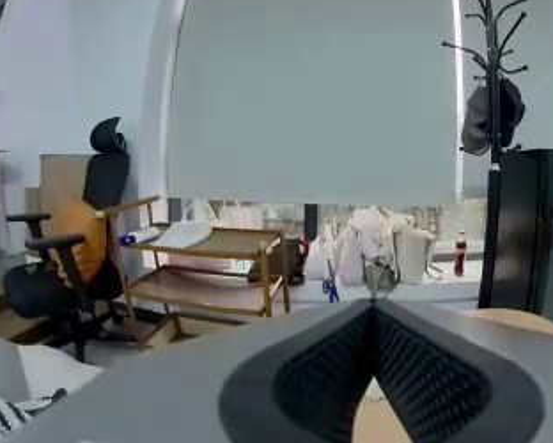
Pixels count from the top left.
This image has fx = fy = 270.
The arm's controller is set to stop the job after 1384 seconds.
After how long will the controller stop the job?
1384 seconds.

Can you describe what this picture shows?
It shows a room seen past a dark gripper, with an office chair and a brown trolley on the left, bags along a windowsill and a large pale blind above.

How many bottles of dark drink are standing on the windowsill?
One bottle.

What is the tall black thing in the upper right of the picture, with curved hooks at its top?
It is a coat stand.

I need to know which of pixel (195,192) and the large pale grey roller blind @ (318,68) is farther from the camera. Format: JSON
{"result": "pixel (195,192)"}

